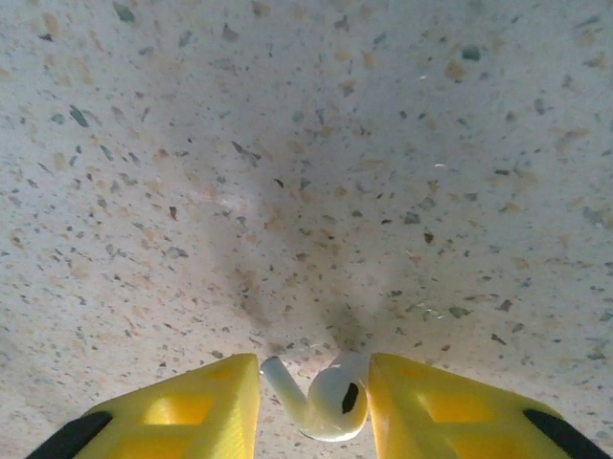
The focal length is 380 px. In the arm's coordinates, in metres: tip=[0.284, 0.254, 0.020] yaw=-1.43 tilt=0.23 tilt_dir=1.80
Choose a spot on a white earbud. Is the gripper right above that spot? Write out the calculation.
White earbud: pixel (330, 402)
Spot straight below the gripper: (313, 372)
Error right in the image ≈ 0.005 m
Error up in the image ≈ -0.002 m
Image right, in the arm's axes = (cos(yaw), sin(yaw)) = (cos(-1.43), sin(-1.43)) = (0.140, -0.990)
Image up, in the arm's axes = (-sin(yaw), cos(yaw)) = (0.990, 0.140)
Move = error right * image right + error up * image up = 0.005 * (0.140, -0.990) + (-0.002) * (0.990, 0.140) = (-0.001, -0.005) m
New position = tip + move = (0.284, 0.254) + (-0.001, -0.005) = (0.283, 0.249) m
Distance to move = sqrt((-0.001)^2 + (-0.005)^2) = 0.005 m
Lined up (within 0.02 m)? 0.005 < 0.02, so yes
